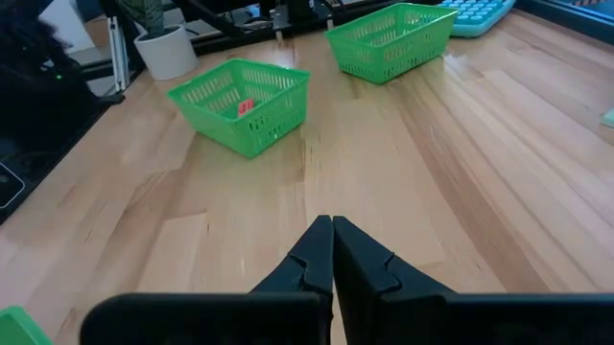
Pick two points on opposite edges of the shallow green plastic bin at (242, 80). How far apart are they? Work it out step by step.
True span ~ 13.1 cm
Edge pixels: (200, 132), (289, 68)
Span in the image = sqrt((289 - 200)**2 + (132 - 68)**2) = 110 px
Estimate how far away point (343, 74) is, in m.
0.446
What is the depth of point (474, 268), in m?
0.198
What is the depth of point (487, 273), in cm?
19.4
